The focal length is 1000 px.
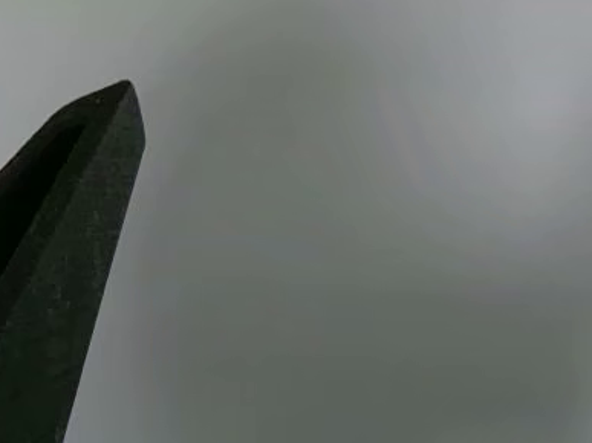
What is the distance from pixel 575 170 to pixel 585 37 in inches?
1.23

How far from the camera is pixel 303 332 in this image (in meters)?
0.223

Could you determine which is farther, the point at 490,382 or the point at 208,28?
the point at 208,28

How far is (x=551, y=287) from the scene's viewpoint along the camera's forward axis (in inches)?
8.34

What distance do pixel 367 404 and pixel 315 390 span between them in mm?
12

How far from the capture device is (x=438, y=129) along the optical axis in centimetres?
22.3

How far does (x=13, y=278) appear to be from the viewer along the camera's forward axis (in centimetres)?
8.7

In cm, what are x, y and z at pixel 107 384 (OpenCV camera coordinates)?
(-4.1, 3.6, 23.1)

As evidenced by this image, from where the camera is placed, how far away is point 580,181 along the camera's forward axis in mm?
214

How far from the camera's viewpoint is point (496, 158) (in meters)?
0.219

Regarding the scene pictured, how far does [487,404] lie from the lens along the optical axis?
0.211 m

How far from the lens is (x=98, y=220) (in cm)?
10.7

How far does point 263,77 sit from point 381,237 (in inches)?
1.86

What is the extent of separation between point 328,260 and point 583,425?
66mm

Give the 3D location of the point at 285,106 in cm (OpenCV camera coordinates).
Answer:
(-0.2, -2.7, 23.2)

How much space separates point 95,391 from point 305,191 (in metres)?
0.064

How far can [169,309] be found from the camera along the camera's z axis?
231 millimetres

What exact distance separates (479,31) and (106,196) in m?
0.137

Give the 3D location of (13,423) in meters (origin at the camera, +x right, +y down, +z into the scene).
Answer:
(-0.023, 0.016, 0.086)
